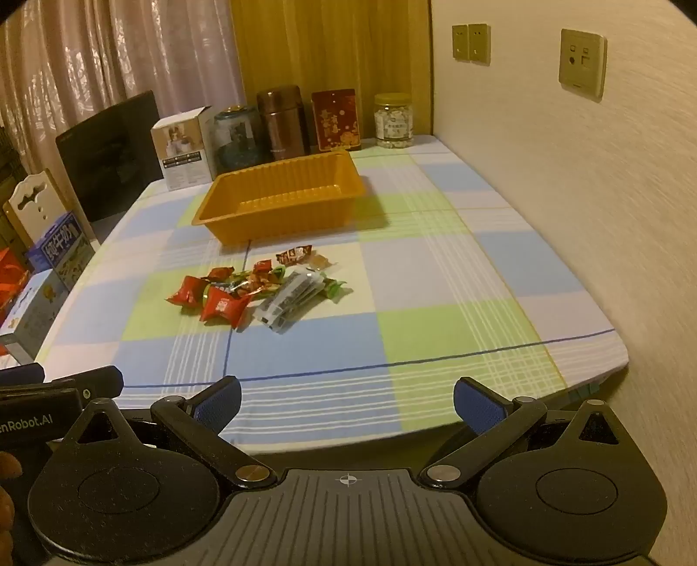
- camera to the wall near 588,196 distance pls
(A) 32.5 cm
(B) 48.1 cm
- (A)
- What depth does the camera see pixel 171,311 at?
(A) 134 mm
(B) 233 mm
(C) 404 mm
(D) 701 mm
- (C)
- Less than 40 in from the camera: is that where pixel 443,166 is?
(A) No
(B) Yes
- (B)
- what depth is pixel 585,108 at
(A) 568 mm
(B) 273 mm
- (B)
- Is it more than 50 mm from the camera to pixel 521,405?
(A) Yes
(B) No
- (A)
